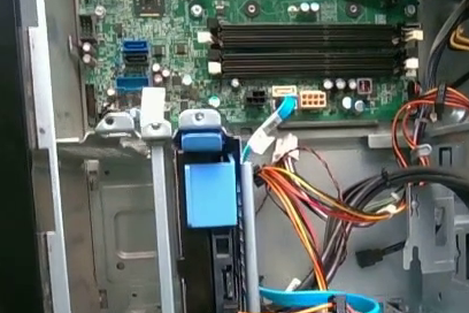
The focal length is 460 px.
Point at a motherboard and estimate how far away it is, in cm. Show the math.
Position in the image: (235, 21)
Endpoints: (79, 30), (405, 30)
Size in pixels = 405 - 79 = 326 px
Actual size: about 22.6 cm
Distance = focal length * actual size / size in pixels = 460 * 22.6 / 326 = 31.9 cm
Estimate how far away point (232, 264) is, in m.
0.198
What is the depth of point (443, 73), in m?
0.349
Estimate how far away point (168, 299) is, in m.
0.195
